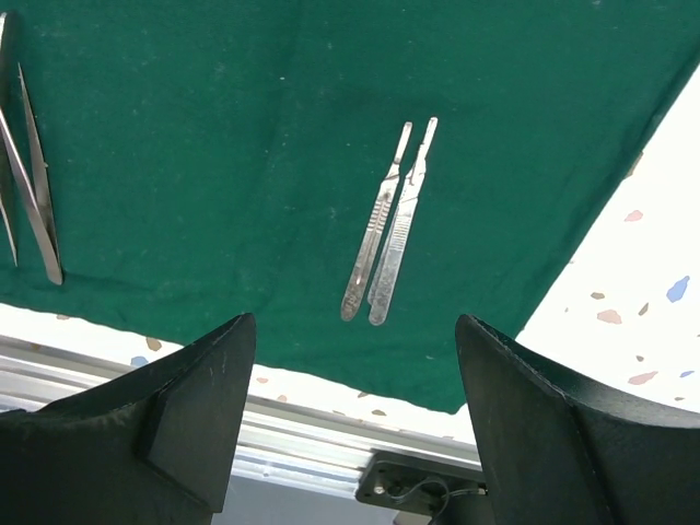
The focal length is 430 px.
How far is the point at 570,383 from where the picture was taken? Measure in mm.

Approximately 84 millimetres

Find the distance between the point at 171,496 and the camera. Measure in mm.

Approximately 82 millimetres

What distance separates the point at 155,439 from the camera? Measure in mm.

Approximately 75 millimetres

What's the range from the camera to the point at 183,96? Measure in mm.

Approximately 217 millimetres

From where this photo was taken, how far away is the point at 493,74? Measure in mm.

Approximately 209 millimetres

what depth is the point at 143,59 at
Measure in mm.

Approximately 208 millimetres

